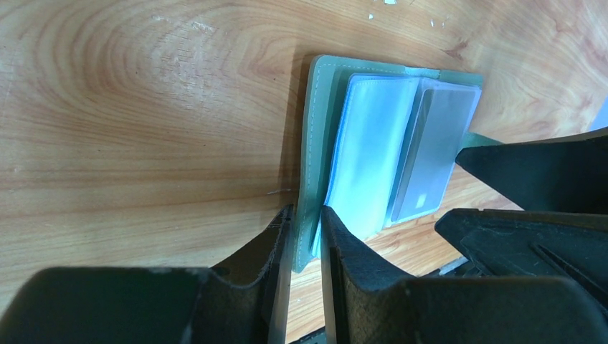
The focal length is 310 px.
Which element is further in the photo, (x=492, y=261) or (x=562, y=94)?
(x=562, y=94)

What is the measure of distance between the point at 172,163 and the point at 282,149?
4.7 centimetres

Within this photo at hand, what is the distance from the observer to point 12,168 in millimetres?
84

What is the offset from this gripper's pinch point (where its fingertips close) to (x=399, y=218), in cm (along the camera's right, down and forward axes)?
(5.9, 1.0, 5.1)

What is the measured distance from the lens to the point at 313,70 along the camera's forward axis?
12.6 cm

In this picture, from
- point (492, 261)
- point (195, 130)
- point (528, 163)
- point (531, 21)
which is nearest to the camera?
point (195, 130)

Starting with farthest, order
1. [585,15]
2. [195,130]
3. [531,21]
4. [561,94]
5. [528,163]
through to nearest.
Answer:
[561,94] → [585,15] → [531,21] → [528,163] → [195,130]

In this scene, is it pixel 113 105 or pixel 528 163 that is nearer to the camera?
pixel 113 105

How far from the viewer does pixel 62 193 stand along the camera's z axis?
0.306 ft

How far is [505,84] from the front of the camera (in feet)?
0.826

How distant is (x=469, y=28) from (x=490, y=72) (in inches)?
2.08

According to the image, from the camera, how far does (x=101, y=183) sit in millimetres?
99

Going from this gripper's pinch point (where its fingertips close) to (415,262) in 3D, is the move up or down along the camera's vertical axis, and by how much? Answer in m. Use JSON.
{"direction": "down", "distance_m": 0.064}

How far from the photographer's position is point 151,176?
4.24 inches

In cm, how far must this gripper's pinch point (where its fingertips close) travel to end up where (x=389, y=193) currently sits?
6.1

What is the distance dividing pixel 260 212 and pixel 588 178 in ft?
0.639

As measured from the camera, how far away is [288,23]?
0.116m

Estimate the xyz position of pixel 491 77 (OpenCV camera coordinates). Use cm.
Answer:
(13.8, -7.5, 23.3)

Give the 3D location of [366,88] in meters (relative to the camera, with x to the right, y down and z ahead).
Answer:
(0.025, -0.038, 0.137)

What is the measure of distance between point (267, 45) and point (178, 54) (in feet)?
0.106

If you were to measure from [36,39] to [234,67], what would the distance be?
0.176ft

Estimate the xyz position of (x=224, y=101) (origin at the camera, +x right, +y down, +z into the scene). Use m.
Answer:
(-0.031, -0.027, 0.113)

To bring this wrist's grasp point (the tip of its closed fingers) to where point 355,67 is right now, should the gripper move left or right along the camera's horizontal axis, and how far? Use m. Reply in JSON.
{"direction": "right", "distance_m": 0.022}

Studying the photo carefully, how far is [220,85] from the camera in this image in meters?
0.110

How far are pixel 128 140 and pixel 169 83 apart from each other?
2.3 cm

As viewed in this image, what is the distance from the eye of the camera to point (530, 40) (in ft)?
0.814
